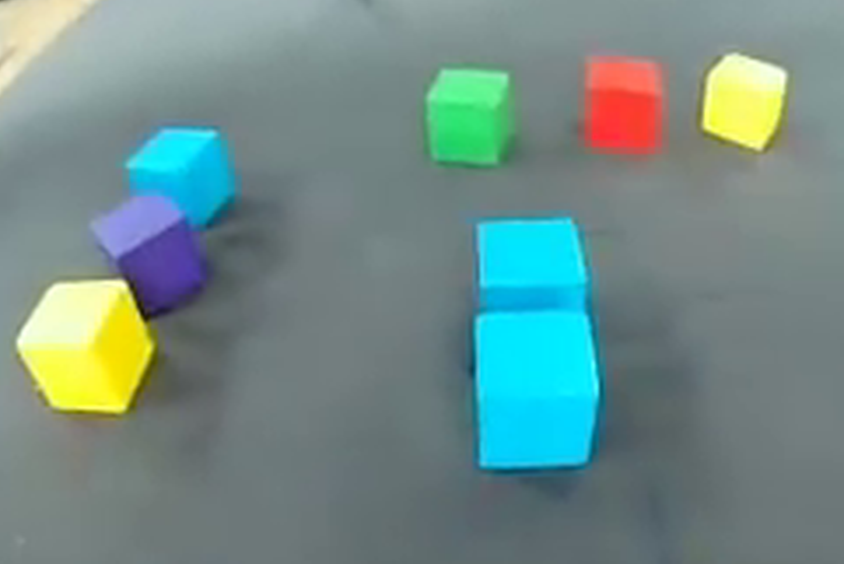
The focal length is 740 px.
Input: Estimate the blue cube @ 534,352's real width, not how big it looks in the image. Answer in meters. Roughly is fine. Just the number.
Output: 0.03
